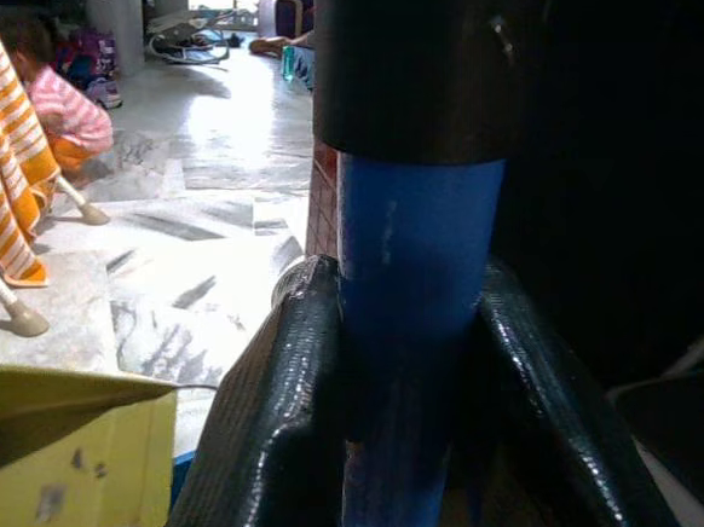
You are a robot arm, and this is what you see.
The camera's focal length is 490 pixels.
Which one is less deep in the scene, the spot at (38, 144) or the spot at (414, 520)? the spot at (414, 520)
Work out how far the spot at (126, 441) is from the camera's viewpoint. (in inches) 24.5 in
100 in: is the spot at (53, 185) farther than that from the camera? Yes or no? no
